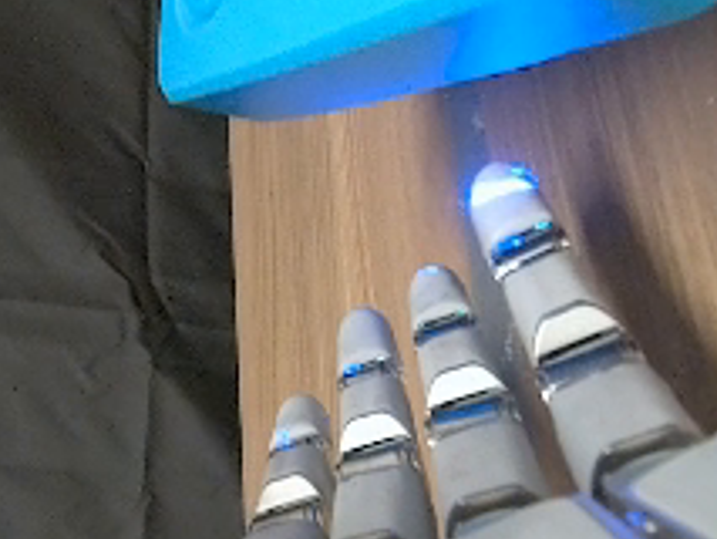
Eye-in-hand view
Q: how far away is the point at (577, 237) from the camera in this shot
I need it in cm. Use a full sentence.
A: The camera sees the point at (577, 237) at a depth of 21.7 cm.
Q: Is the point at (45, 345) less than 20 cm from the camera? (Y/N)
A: N
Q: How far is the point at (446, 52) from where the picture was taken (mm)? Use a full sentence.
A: The range from the camera to the point at (446, 52) is 126 mm.
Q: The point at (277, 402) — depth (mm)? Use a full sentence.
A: The point at (277, 402) lies at roughly 425 mm from the camera.
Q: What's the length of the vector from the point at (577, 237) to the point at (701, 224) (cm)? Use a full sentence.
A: A straight line from the point at (577, 237) to the point at (701, 224) would be 3.8 cm long.
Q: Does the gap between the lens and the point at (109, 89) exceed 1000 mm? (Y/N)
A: N
